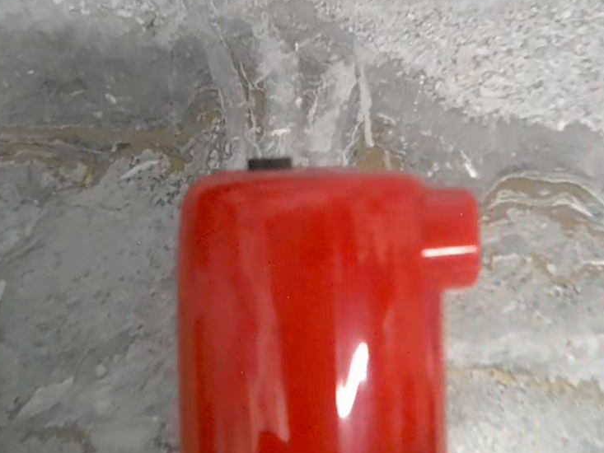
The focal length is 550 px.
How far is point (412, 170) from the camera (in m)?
0.154
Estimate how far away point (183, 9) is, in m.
0.154
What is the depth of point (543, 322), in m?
0.152
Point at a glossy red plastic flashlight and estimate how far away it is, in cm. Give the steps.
Position in the image: (319, 256)
Edges: (181, 435), (445, 435)
Span in the image = 445 − 181 = 264 px
Physical span ≈ 3.3 cm
Distance = focal length × physical span / span in the image = 550 × 3.3 / 264 = 6.9 cm
